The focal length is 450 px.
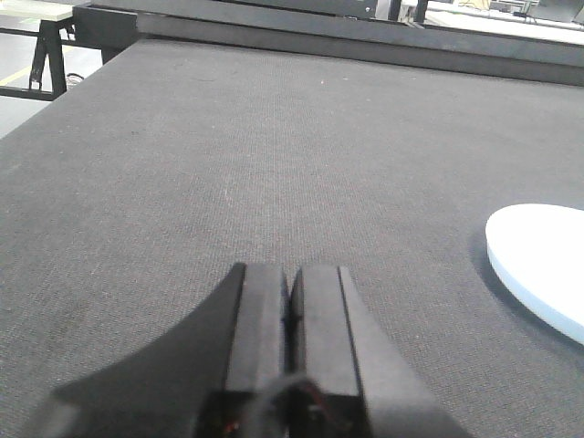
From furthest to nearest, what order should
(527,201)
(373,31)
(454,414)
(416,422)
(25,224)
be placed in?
(373,31)
(527,201)
(25,224)
(454,414)
(416,422)

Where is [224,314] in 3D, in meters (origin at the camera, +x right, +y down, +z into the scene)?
(-0.011, 0.023, 0.090)

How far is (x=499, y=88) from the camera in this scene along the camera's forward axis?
899 millimetres

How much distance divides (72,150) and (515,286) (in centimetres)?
41.2

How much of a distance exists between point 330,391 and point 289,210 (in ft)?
1.045

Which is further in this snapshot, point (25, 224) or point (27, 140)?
point (27, 140)

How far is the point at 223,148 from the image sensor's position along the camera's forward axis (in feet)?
1.623

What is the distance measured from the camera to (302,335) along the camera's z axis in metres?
0.087

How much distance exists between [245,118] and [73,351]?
40.2 centimetres

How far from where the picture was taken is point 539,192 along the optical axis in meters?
0.484

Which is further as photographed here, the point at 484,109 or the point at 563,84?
the point at 563,84

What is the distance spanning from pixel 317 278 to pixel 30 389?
18.3 cm

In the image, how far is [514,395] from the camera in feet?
0.817

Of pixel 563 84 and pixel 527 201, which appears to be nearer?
pixel 527 201

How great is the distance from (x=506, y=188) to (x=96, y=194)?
40.7 cm

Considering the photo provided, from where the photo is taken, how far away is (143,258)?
1.013 ft

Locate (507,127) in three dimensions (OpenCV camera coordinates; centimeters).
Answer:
(33.8, -10.7, 67.7)

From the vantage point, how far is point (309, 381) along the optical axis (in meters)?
0.075

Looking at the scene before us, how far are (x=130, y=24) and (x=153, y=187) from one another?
788 millimetres

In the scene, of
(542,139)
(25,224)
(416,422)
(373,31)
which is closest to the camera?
(416,422)

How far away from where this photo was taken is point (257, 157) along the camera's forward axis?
1.583 feet

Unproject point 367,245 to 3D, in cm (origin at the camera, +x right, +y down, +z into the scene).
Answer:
(6.8, 3.7, 35.9)

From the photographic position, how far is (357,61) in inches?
38.97
